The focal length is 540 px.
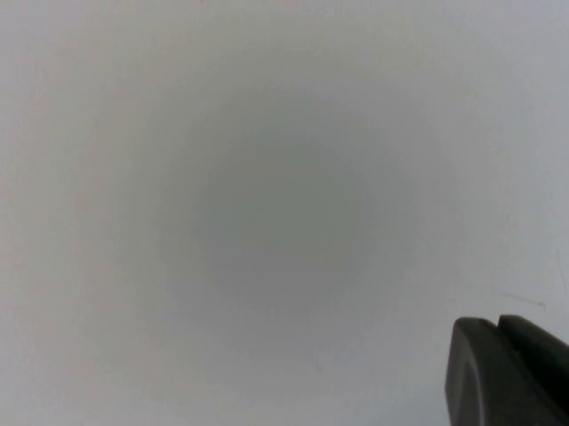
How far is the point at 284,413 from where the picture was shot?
1.760 feet

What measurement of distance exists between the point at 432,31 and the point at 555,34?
0.129 meters

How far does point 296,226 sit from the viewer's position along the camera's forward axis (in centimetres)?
50.4

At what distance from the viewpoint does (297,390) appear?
0.536 meters

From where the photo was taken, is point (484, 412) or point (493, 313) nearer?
point (484, 412)

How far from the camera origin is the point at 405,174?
1.731 feet

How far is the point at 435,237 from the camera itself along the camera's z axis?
0.551 metres

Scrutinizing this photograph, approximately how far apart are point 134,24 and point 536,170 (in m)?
0.422

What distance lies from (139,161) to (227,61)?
0.120 metres

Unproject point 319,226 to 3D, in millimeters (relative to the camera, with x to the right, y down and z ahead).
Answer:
(33, 8, 510)

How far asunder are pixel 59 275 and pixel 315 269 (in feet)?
0.749

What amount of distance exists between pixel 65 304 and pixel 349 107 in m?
0.311

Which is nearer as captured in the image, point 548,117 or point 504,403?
point 504,403

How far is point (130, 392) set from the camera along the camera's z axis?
0.487 meters

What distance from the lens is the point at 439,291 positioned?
1.847 ft

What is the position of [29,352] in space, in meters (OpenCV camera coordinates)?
(-0.216, 0.114, 0.462)

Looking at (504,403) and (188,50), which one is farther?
(188,50)

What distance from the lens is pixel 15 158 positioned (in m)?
0.461

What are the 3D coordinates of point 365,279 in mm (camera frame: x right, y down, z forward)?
(80, 60, 536)

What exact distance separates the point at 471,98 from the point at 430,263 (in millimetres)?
169

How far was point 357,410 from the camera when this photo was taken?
559 mm
